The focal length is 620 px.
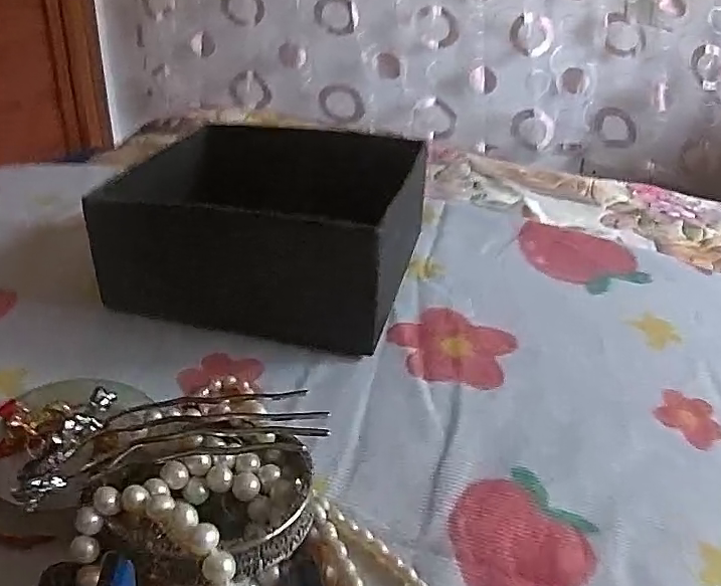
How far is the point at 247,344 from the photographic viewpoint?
254 millimetres

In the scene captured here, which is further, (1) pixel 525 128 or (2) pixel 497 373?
(1) pixel 525 128

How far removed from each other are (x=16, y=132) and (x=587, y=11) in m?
1.703

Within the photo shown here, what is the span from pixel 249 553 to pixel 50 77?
1.364 metres

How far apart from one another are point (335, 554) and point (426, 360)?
110 mm

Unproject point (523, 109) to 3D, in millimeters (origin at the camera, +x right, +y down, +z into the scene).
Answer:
(571, -634, 2004)

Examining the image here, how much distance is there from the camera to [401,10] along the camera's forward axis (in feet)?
6.332

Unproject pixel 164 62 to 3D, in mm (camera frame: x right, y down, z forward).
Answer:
(-683, -900, 2162)

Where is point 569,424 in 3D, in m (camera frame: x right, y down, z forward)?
(0.082, 0.046, 0.225)

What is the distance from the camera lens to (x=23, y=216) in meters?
0.376

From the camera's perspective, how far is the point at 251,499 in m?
0.154

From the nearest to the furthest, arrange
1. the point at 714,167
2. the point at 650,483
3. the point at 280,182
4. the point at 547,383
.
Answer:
1. the point at 650,483
2. the point at 547,383
3. the point at 280,182
4. the point at 714,167

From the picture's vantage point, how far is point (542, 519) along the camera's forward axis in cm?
18.4

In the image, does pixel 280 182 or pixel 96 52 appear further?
pixel 96 52

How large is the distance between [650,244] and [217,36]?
5.401 feet

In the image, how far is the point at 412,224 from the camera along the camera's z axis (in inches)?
12.18

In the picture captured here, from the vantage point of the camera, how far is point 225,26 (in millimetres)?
2061

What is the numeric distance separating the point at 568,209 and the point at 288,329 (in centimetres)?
104.7

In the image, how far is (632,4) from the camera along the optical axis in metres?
1.728

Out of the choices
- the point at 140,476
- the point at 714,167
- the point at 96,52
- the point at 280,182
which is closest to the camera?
the point at 140,476

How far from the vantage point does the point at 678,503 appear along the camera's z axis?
194 millimetres

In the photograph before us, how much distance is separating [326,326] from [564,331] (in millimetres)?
117

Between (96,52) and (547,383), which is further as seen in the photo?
(96,52)
